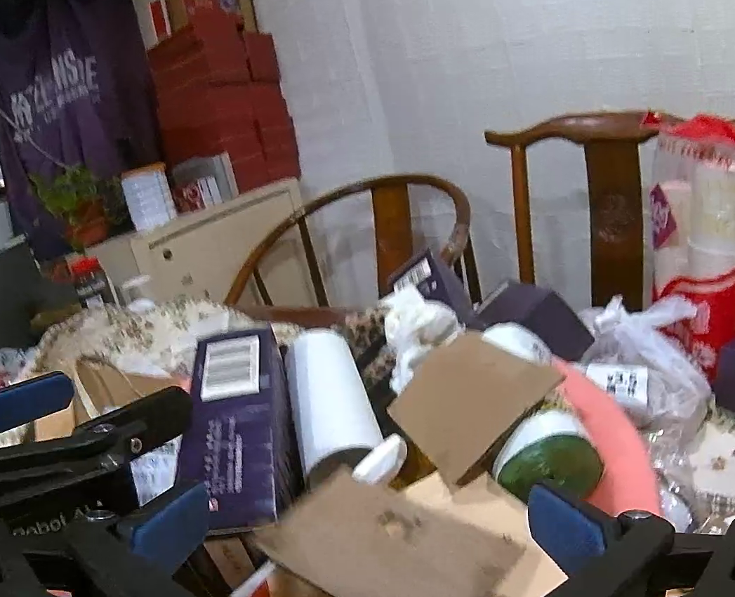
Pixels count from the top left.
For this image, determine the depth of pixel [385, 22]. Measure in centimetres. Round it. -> 139 centimetres.
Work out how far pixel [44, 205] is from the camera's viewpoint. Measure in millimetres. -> 1338 millimetres.
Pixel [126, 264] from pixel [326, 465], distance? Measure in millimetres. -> 1144 millimetres.
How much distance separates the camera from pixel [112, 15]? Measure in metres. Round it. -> 1.60 metres.
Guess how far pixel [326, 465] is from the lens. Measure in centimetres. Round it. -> 21 centimetres.
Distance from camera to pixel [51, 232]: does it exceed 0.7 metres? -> Yes.
